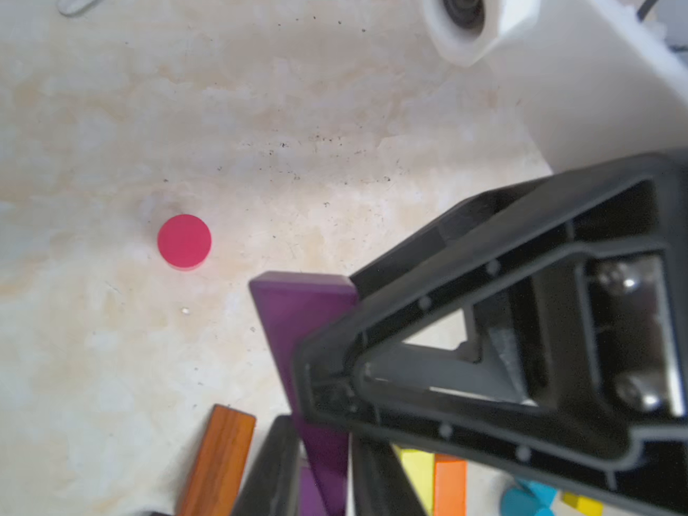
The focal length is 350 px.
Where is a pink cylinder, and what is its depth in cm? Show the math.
Location: (183, 242)
Edges: (165, 222), (204, 261)
Size in the image = √((204 − 165)² + (261 − 222)²) = 55 px
Physical size ≈ 3.1 cm
Distance from the camera = focal length × physical size ÷ size in the image = 350 × 3.1 ÷ 55 = 19.7 cm
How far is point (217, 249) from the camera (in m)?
0.24
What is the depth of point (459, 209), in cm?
11.3
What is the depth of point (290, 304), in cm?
8.4
